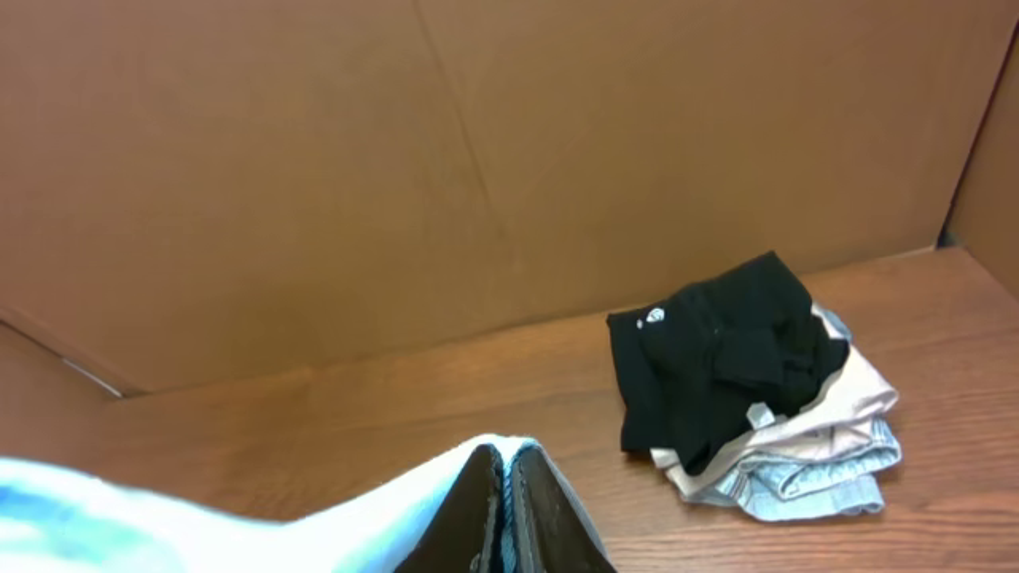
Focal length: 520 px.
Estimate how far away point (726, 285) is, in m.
0.643
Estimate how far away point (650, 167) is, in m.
0.694
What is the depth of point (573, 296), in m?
0.867
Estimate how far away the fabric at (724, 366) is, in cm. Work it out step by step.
Real size ≈ 24.8 cm
Opposite edges: (626, 406), (823, 328)
Size in pixels = √((823 − 626)² + (406 − 328)²) = 212 px
Distance from the camera = focal length × real size / size in pixels = 520 × 24.8 / 212 = 60.8 cm
